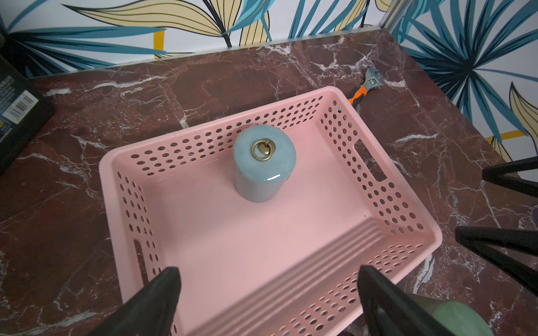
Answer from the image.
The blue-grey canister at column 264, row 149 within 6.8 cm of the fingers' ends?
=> No.
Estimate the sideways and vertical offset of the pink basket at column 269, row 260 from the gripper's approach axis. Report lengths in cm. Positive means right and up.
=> (0.2, -14.3)
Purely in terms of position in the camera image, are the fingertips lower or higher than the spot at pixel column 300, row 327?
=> Higher.
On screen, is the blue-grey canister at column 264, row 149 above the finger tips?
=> Yes.
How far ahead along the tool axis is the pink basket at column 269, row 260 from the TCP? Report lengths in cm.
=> 12.0
